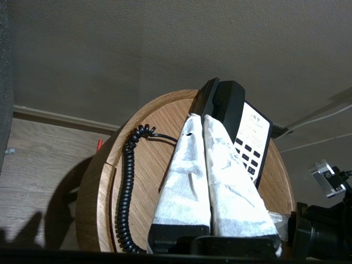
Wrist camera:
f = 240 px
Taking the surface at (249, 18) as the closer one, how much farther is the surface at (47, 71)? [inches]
Approx. 6.1 inches.
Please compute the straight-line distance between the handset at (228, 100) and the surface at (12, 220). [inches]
Approx. 30.4 inches.
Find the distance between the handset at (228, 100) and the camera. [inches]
Approx. 14.3 inches.
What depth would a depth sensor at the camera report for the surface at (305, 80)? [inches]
Approx. 22.8 inches.
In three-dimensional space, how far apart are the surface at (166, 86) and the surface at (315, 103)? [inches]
Approx. 17.1 inches.
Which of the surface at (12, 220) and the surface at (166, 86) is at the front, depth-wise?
The surface at (166, 86).
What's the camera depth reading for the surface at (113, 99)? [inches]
Approx. 27.3 inches.
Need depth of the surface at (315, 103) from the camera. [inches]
Approx. 27.0 inches.
